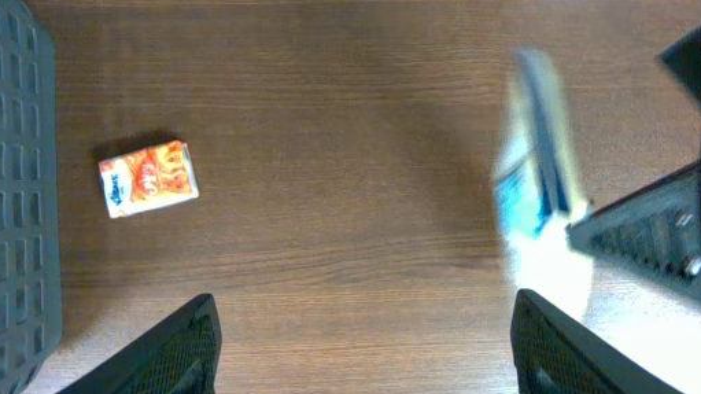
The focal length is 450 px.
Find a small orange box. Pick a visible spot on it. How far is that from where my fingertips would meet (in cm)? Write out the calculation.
Where the fingertips would meet: pixel (364, 316), depth ≈ 9.5 cm
Small orange box: pixel (150, 183), depth ≈ 39.3 cm
Forward = object depth - fingertip depth = 39.3 - 9.5 = 29.8 cm
Right of the fingertips ≈ -19.3 cm
Down from the fingertips ≈ -1.2 cm
Straight-line distance = √(forward² + right² + down²) = √(29.8² + (-19.3)² + (-1.2)²) = 35.5 cm
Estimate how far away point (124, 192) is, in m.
0.39
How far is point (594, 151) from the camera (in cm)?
44.6
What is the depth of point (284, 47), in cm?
43.6
